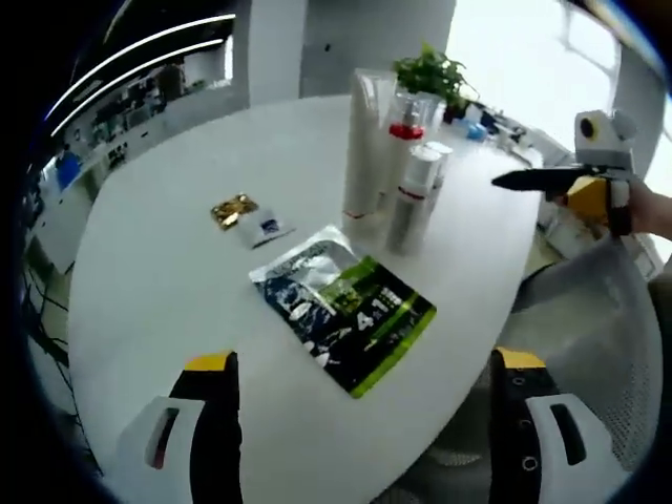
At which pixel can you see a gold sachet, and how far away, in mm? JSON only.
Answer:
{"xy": [233, 210], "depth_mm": 281}

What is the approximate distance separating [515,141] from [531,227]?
101.4 cm

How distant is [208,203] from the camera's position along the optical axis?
29.1 centimetres

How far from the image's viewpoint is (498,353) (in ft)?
0.292

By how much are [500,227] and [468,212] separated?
0.063 meters

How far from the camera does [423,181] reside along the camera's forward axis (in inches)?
7.23

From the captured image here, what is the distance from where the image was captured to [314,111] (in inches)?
26.92

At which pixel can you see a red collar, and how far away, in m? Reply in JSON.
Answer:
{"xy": [404, 131], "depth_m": 0.198}

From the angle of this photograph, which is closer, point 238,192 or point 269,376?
point 269,376

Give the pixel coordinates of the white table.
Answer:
(158, 284)

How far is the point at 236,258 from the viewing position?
22.8 cm

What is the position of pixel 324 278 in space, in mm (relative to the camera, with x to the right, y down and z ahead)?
(-32, 20, 218)

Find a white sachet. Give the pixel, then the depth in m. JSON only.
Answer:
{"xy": [263, 226], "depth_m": 0.263}

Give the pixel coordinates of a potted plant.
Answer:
[436, 71]

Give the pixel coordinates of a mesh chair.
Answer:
(588, 315)

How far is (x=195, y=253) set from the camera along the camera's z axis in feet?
0.738

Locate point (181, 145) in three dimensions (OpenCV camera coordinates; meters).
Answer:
(-0.580, -0.374, 0.488)

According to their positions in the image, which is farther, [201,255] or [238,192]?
[238,192]

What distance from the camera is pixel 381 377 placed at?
0.165 m

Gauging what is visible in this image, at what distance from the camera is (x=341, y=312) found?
0.197 meters

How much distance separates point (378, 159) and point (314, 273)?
0.427 feet

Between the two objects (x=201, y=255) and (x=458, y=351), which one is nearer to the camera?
(x=458, y=351)

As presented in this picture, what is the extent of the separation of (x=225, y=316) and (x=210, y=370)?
0.121 metres
